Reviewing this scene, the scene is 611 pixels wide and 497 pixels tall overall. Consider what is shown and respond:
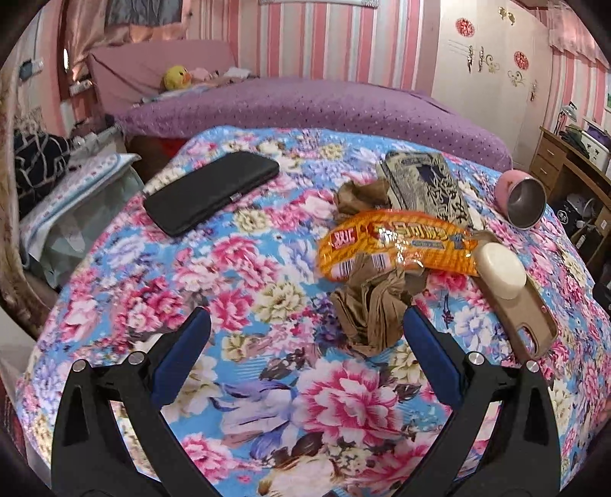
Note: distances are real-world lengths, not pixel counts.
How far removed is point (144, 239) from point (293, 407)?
18.6cm

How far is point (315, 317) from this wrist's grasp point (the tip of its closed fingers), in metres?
0.020

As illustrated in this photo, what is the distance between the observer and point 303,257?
0.183 m

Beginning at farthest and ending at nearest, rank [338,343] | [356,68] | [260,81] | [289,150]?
[356,68] > [260,81] > [289,150] > [338,343]

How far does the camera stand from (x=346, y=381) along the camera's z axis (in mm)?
115

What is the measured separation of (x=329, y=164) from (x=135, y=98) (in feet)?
5.277

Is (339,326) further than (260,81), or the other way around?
(260,81)

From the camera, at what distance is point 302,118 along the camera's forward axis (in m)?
0.825

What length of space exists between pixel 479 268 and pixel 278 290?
16.7 cm

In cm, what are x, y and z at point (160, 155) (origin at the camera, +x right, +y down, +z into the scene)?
(-75.0, -45.5, 100.0)

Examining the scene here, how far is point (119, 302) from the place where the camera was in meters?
0.131

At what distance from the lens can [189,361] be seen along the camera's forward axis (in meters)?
0.082

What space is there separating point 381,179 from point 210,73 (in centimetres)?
247.3

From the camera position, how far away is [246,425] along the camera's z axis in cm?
8.7

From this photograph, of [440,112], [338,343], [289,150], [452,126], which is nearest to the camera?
[338,343]

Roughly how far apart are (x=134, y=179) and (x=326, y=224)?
0.595 meters

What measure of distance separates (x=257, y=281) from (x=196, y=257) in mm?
55

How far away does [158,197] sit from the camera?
0.689 ft

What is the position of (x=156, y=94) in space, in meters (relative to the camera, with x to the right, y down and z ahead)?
(-1.075, -1.078, 1.200)

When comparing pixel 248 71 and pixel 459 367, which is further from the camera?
pixel 248 71

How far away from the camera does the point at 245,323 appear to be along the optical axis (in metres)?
0.138

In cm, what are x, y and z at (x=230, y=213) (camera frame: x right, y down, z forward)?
(-7.0, -2.8, 21.4)

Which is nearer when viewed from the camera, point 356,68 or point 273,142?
point 273,142

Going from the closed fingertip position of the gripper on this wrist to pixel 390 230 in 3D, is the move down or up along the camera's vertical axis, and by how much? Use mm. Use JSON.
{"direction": "up", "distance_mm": 45}

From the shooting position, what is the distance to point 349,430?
89mm

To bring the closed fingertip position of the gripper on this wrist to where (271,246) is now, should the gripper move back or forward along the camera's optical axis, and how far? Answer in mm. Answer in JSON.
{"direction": "forward", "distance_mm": 57}

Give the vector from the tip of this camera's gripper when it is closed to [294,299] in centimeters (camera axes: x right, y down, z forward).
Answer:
(-0.7, 0.3, 2.3)
